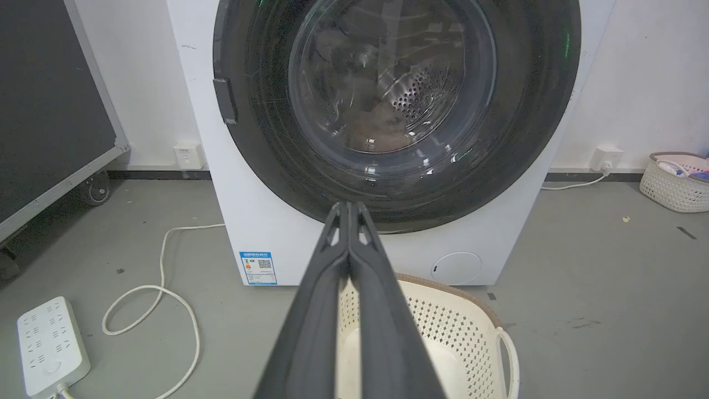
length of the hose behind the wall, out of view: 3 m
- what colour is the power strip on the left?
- the power strip is white.
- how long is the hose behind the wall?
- the hose behind the wall is 3 m long.
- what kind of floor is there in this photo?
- it's a plain grey floor with a few scuffs and marks.
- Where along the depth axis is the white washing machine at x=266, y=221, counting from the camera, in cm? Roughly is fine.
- 54 centimeters
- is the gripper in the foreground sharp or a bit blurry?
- a bit blurry
